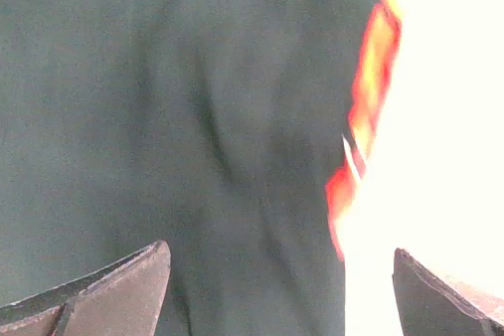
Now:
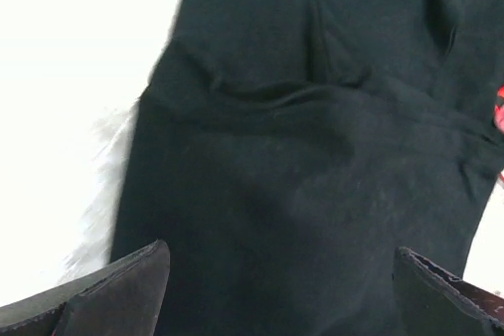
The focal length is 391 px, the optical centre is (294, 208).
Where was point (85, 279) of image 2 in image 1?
on the gripper
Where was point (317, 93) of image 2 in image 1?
hidden
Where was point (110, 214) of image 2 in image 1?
out of view
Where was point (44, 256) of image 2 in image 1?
out of view
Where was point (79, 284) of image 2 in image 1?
on the gripper
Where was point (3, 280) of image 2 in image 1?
out of view
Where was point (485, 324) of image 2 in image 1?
on the gripper
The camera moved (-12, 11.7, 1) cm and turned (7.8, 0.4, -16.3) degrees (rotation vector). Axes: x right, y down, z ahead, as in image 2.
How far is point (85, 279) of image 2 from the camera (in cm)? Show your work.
Same point in image 1: it moves with the camera, so can't triangulate
Depth ≈ 10.4 cm
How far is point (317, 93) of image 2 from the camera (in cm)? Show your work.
Same point in image 1: hidden, so can't triangulate
Depth ≈ 20.4 cm
